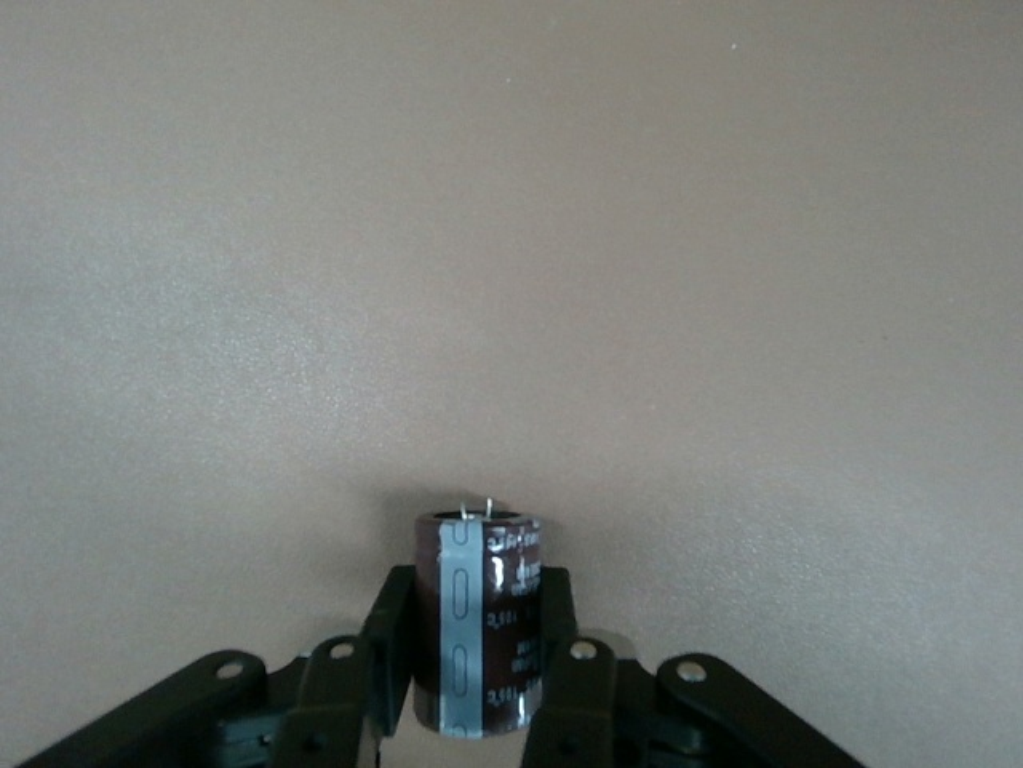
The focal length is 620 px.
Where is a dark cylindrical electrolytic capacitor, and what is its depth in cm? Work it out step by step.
Position in the image: (477, 559)
Edge pixels: (421, 619), (537, 619)
Apparent size = 537 - 421 = 116 px
True size ≈ 2.6 cm
Depth = focal length × true size / apparent size = 620 × 2.6 / 116 = 13.9 cm
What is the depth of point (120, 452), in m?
0.158
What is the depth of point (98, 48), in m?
0.168
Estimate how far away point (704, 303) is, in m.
0.177
